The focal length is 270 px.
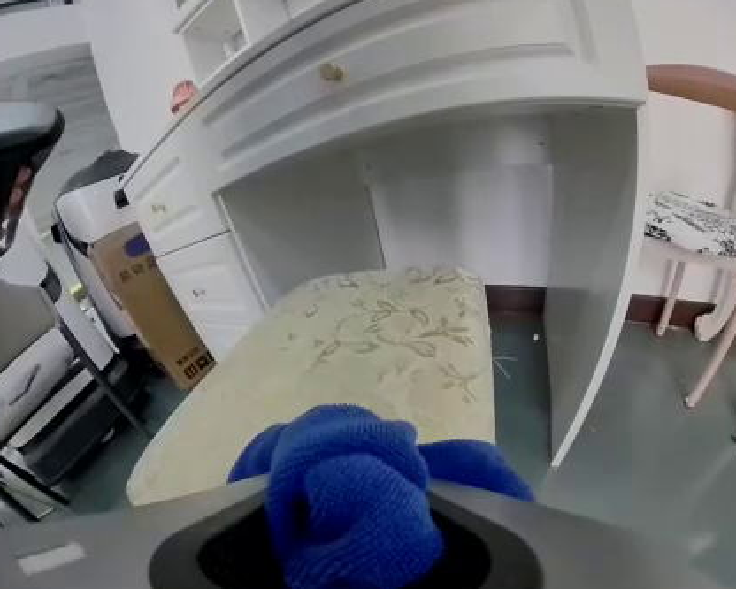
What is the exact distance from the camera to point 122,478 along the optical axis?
1.824 ft

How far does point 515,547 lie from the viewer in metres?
0.043

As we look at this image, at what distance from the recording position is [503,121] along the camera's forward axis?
2.200ft

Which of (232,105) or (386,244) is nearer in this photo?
(232,105)

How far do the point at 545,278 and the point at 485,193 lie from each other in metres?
0.345

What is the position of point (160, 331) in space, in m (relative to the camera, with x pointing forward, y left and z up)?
(0.864, 0.806, -0.121)

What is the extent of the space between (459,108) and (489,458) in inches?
11.86

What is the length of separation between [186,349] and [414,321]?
108.6 cm

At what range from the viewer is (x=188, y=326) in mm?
959

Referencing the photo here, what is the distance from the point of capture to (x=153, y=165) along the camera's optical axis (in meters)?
0.466

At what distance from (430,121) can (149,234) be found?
2.422 ft

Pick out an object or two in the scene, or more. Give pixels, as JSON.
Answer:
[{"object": "bunched blue cloth", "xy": [345, 538]}]

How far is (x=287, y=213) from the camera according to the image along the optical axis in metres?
0.599

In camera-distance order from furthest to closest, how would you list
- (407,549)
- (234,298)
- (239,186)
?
(234,298) > (239,186) > (407,549)

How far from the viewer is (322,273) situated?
2.374 ft

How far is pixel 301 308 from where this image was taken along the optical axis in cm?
28.9

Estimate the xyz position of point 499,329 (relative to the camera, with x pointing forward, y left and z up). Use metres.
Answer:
(0.855, -0.446, -0.110)

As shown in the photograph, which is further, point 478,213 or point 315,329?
point 478,213
